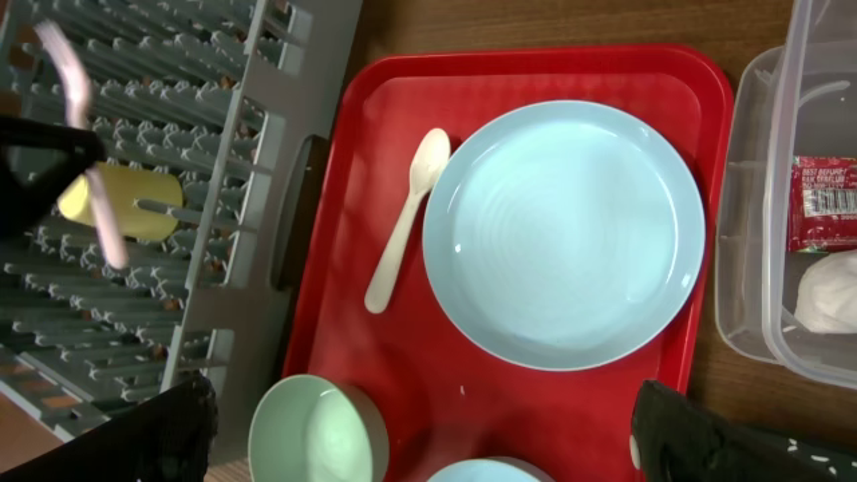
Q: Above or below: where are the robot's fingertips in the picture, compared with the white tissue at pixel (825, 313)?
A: below
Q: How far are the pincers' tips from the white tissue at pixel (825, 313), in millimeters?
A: 240 millimeters
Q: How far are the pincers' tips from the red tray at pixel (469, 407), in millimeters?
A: 244 millimeters
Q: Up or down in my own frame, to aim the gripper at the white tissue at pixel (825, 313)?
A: down
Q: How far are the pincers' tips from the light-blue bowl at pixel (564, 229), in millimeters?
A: 232 millimeters
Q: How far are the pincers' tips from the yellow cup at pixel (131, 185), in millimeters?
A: 433 millimeters
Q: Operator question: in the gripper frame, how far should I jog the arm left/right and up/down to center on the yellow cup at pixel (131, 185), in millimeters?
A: left 283 millimeters; down 53 millimeters
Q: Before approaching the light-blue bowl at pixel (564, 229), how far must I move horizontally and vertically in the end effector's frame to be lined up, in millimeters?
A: right 96 millimeters; down 48 millimeters
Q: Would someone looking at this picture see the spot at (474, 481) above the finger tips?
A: no
